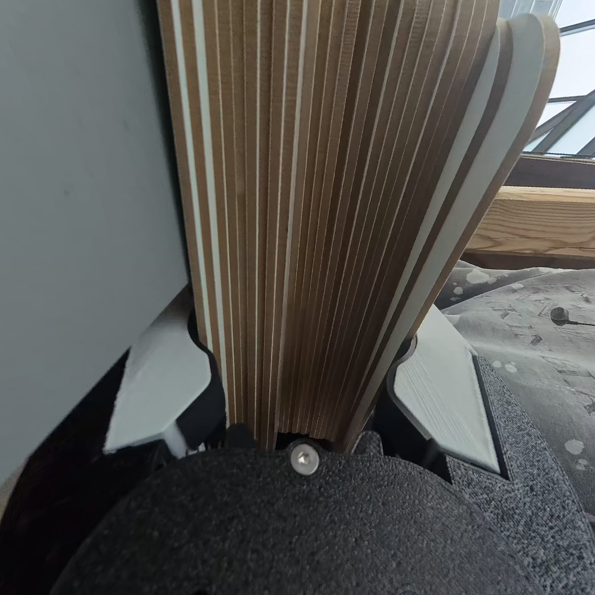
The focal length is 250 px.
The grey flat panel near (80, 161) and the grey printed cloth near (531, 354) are 11.7 inches apart.
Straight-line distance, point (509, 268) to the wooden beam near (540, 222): 6.0 inches.
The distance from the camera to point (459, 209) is 2.6 inches.
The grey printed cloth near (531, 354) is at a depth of 8.3 inches.
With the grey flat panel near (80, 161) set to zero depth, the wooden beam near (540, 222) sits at 27.0 inches.
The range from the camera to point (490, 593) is 1.4 inches.
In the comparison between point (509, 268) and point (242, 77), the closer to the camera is point (242, 77).
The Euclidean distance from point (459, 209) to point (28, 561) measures 4.4 inches.
